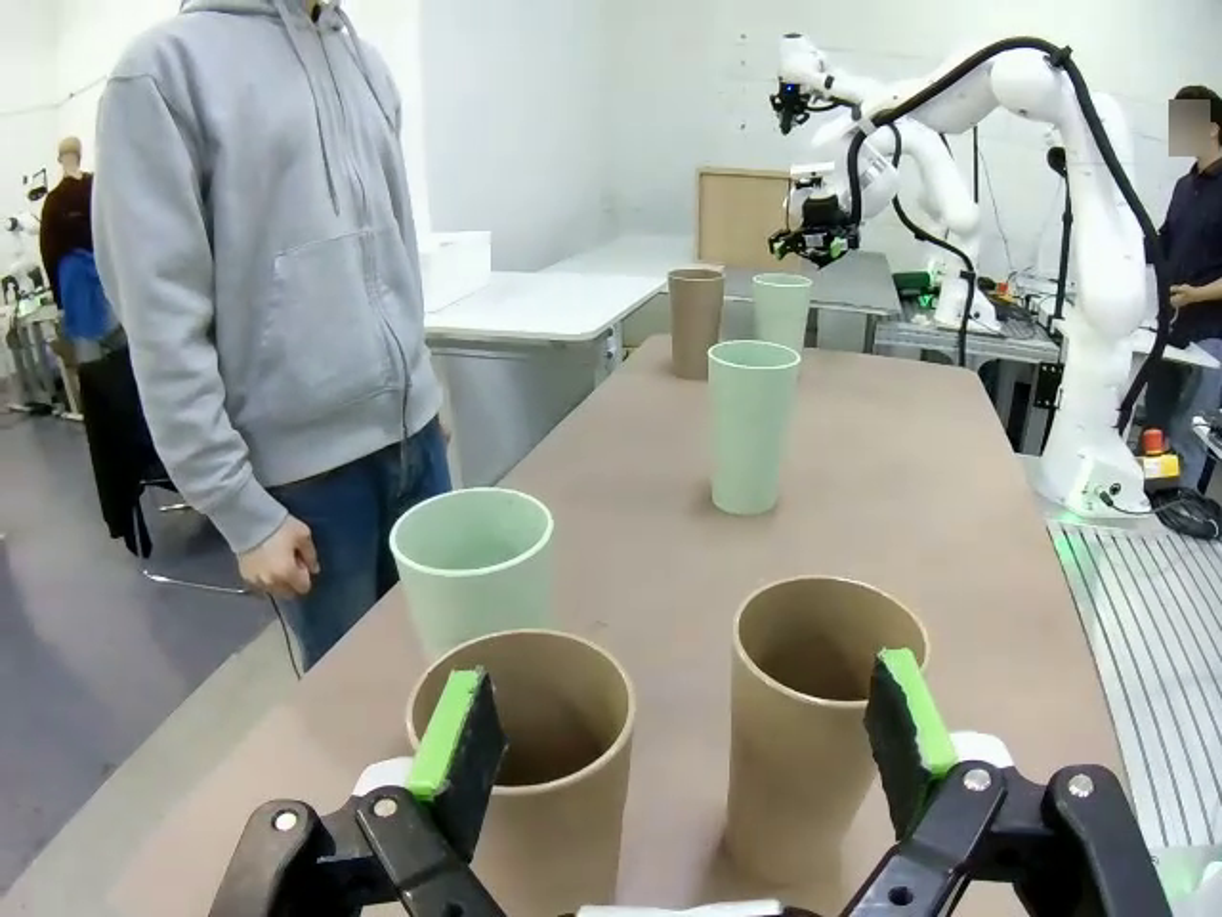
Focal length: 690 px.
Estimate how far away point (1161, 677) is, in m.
0.592
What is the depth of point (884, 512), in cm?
68.1
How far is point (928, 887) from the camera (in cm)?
6.5
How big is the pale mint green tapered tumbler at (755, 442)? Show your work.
Actual span ≈ 17.2 cm
Edge pixels: (755, 341), (755, 512)
Span in the image = 512 − 341 = 171 px
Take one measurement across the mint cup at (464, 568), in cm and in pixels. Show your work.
Actual span ≈ 7.8 cm
Edge pixels: (403, 586), (550, 545)
Span in the image = √((550 − 403)² + (586 − 545)²) = 153 px
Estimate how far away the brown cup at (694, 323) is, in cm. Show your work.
Actual span ≈ 7.2 cm
Edge pixels: (673, 323), (720, 323)
Span in the image = 720 − 673 = 47 px
Distance = focal length × actual span ÷ span in the image = 690 × 7.2 ÷ 47 = 105.7 cm
